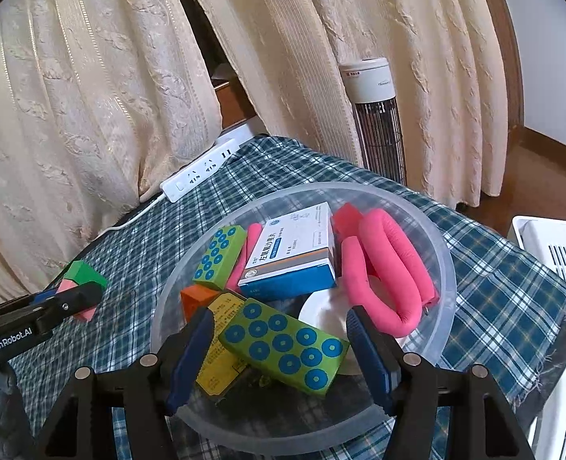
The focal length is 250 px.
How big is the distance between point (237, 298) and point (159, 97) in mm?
401

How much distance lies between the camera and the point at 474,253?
0.484 ft

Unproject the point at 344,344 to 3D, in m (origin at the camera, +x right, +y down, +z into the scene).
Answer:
(0.028, 0.052, 0.102)

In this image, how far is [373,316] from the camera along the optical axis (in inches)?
4.44

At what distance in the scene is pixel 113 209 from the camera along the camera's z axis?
501mm

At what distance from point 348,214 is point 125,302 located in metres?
0.285

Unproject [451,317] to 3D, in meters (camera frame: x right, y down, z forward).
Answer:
(0.085, 0.043, 0.098)

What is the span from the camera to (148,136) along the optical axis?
0.483 meters

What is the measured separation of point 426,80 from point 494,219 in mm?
856

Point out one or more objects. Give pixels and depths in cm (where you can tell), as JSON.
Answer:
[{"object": "orange brick", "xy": [196, 300]}, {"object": "bowl", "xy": [442, 243], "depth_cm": 13.5}, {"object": "yellow-labelled box", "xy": [220, 348]}, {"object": "pink grip ring", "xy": [389, 268]}, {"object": "medicine box", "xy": [293, 251], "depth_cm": 16.9}, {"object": "tower fan", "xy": [377, 122], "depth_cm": 52.9}]

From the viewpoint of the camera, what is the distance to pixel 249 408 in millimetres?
127

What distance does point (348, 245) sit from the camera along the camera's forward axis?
0.147 meters

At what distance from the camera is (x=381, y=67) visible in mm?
433

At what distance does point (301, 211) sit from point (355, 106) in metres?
0.406

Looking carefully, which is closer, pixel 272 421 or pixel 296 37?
pixel 272 421

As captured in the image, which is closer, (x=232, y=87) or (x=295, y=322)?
(x=295, y=322)

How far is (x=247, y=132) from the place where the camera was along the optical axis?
0.599 metres

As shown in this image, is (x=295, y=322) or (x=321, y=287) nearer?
(x=295, y=322)
